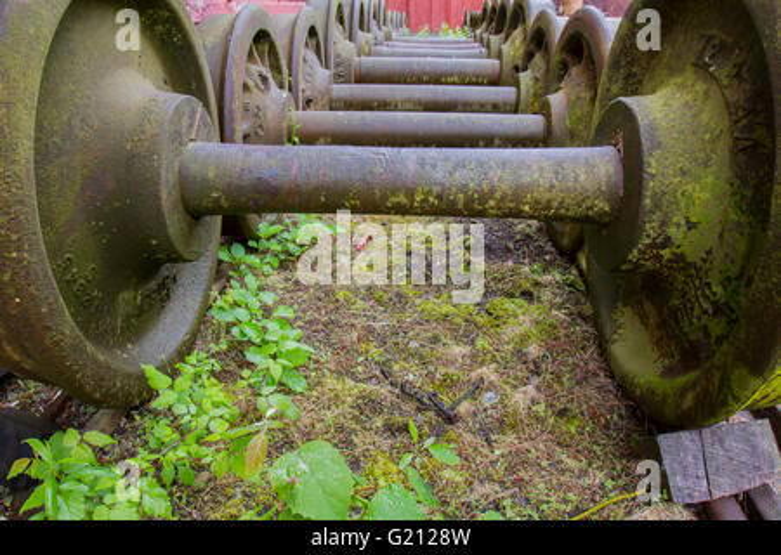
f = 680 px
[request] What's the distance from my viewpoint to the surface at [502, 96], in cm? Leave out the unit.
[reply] 279.7
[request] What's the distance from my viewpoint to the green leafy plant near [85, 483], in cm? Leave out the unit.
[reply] 113.0
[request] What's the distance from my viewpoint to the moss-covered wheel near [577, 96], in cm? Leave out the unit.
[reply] 212.2
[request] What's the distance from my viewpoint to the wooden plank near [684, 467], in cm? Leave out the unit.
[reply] 125.9
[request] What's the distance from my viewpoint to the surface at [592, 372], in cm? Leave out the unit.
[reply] 158.0
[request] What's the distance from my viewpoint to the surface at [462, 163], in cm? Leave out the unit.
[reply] 139.4
